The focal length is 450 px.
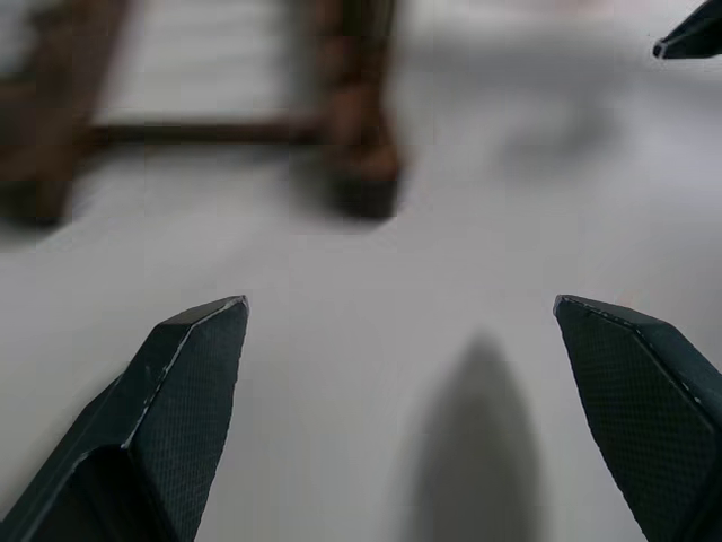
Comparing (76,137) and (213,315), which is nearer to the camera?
(213,315)

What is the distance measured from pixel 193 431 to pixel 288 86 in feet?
0.464

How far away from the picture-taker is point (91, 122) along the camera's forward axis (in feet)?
0.452

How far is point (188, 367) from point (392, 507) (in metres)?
0.050

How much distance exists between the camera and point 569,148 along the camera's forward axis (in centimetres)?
17.4

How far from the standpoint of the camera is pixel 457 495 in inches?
3.62

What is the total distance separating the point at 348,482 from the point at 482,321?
0.054 m

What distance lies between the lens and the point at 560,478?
0.312 feet

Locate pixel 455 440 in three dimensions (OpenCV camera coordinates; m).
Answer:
(0.021, 0.037, 0.099)

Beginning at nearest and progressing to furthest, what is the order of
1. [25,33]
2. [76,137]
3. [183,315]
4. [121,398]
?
[121,398], [183,315], [76,137], [25,33]

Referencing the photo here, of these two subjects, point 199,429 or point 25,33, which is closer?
point 199,429

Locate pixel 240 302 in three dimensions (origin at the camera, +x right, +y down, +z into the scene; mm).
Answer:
(-25, 6, 94)

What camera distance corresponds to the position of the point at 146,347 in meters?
0.071

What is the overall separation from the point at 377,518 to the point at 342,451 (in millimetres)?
15

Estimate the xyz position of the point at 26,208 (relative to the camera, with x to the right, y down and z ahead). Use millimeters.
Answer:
(-92, -18, 121)

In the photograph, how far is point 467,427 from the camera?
0.101m

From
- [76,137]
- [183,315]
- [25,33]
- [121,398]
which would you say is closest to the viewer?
[121,398]

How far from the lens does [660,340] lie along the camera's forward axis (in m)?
0.071

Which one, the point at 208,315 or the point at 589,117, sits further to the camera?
the point at 589,117

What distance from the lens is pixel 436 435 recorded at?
0.099 meters

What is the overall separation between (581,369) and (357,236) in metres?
0.069

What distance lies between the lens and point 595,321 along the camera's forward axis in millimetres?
85
